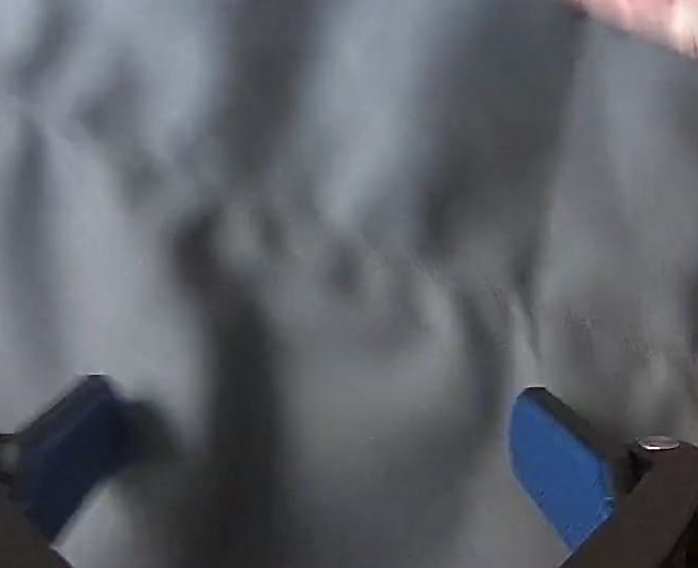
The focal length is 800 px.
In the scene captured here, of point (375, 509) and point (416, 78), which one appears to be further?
point (416, 78)

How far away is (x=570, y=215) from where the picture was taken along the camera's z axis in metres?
0.192

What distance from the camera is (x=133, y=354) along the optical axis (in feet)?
0.533

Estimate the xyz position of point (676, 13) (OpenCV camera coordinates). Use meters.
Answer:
(0.110, -0.090, 0.242)

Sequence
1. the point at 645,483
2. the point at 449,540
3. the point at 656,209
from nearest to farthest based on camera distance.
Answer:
the point at 645,483
the point at 449,540
the point at 656,209

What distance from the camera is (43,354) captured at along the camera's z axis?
0.529 feet

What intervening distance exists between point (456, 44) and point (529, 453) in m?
0.131

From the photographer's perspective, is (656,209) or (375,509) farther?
(656,209)

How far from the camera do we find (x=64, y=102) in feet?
0.642

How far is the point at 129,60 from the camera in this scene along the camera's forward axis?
0.204 m

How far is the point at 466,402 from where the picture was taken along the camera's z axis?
16.4 cm

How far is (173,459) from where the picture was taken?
0.497ft

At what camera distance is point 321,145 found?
19.5 cm

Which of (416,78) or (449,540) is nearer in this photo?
(449,540)

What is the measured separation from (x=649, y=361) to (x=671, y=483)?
0.306 feet

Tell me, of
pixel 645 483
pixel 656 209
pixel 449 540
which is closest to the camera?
pixel 645 483

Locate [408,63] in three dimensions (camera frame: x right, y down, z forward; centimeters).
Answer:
(1.6, -6.0, 21.2)

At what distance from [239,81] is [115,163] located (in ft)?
0.129

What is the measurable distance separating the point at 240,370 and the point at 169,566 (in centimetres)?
4.3

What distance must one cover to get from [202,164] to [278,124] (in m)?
0.022

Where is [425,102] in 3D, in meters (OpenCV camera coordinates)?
(0.020, -0.047, 0.204)

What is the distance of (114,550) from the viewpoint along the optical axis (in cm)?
14.1

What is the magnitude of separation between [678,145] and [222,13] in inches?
5.24
